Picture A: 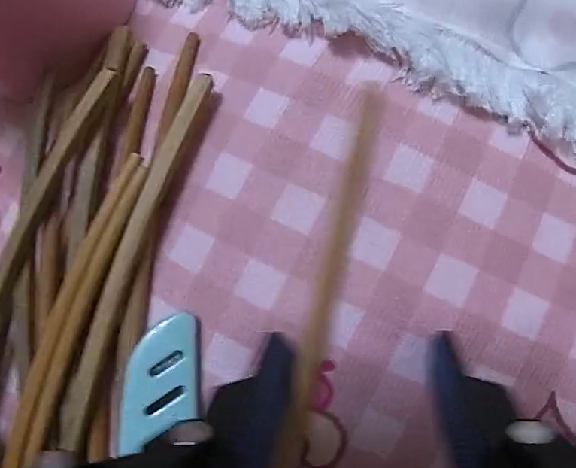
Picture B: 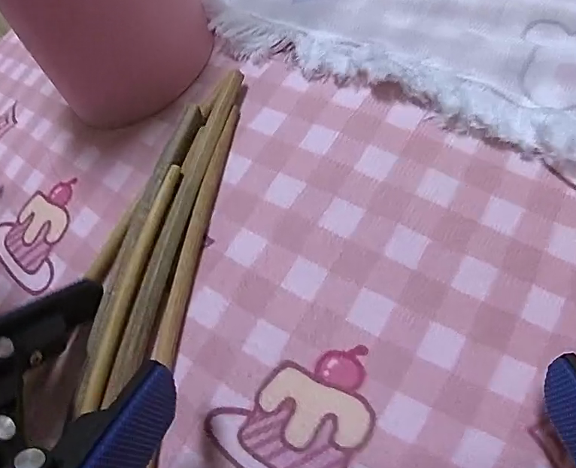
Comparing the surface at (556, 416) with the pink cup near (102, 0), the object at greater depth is the pink cup near (102, 0).
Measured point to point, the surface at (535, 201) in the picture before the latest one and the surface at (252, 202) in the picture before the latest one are 0.084 meters apart.
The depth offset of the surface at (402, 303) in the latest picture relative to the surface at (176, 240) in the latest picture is -0.024 meters.
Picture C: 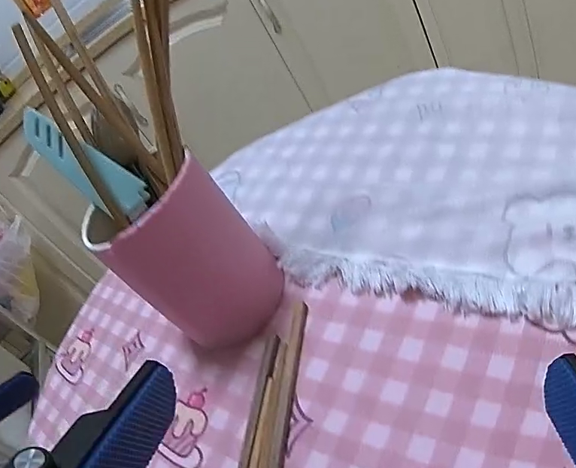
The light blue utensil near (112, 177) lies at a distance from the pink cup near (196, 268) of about 0.082 meters.
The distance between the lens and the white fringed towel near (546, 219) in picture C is 0.229 meters.
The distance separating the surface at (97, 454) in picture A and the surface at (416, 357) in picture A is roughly 0.104 meters.
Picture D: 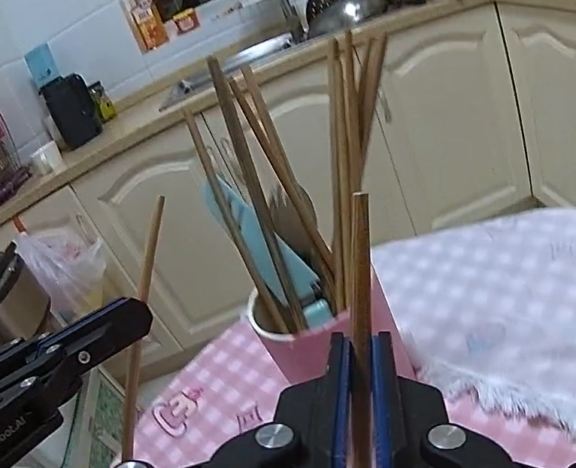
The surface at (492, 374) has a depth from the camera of 0.286 meters.
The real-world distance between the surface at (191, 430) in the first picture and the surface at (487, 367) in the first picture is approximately 0.082 meters.
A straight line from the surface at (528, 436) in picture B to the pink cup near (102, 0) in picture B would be 0.203 meters long.
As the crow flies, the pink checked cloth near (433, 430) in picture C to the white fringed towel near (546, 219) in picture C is 0.130 meters.
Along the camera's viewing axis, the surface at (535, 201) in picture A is 0.123 meters out.
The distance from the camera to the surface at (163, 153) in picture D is 1.202 meters.
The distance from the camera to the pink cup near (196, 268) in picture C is 0.249 meters.
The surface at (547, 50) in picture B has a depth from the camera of 0.163 meters.
